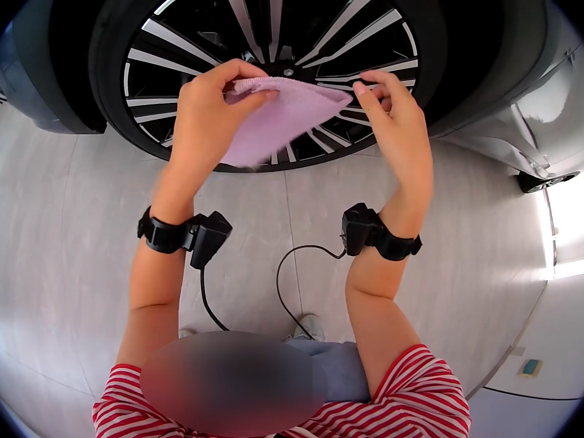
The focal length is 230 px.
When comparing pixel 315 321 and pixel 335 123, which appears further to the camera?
pixel 315 321

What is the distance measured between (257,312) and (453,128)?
72.8cm

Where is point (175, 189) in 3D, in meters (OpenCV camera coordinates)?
(-0.102, -0.026, 0.176)

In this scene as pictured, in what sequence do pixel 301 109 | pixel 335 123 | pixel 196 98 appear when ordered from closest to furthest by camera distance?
pixel 196 98 → pixel 301 109 → pixel 335 123

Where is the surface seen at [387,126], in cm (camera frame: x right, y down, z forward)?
(8.7, -8.4, 17.8)

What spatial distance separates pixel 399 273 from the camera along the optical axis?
27.6 centimetres

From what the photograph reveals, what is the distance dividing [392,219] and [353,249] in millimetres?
66

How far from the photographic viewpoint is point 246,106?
0.600 ft

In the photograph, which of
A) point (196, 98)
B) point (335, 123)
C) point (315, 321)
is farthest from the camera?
point (315, 321)

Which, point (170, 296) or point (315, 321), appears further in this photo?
point (315, 321)

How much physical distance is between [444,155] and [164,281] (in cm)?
133.6

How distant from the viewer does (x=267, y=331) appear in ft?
1.885

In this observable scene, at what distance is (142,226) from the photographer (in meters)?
0.182

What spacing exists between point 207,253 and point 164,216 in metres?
0.066

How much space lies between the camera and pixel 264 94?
0.632 feet

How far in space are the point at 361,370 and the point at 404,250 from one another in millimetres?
151

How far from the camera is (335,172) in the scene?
0.725m

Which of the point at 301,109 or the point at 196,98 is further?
the point at 301,109

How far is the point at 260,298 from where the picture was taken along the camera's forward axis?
1.934 ft

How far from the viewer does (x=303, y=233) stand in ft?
2.185

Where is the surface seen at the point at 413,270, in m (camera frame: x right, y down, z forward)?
(0.491, 0.208, 0.793)

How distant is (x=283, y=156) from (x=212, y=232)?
42.2cm

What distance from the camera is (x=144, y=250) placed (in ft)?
0.709
